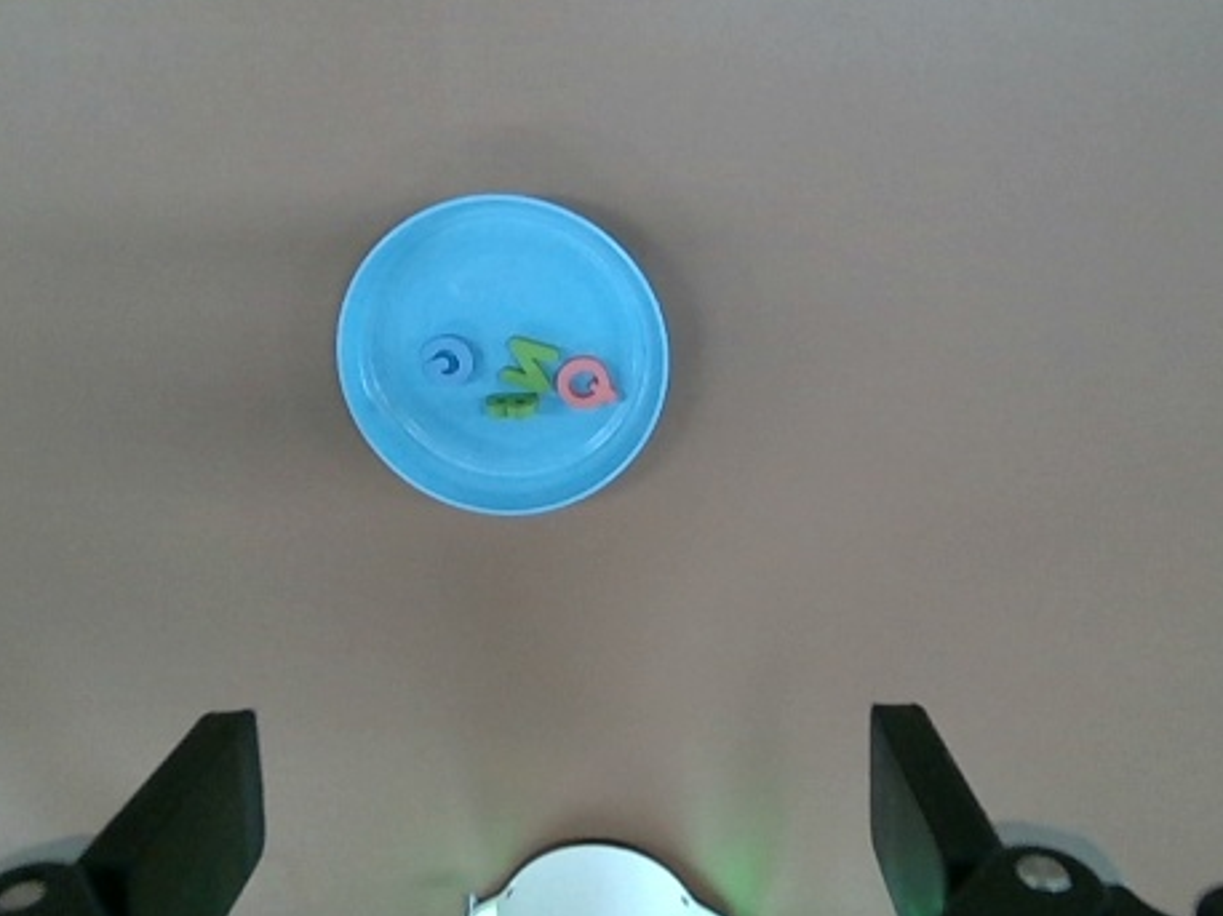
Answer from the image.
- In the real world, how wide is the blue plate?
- 19.7 cm
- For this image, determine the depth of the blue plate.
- 65.0 cm
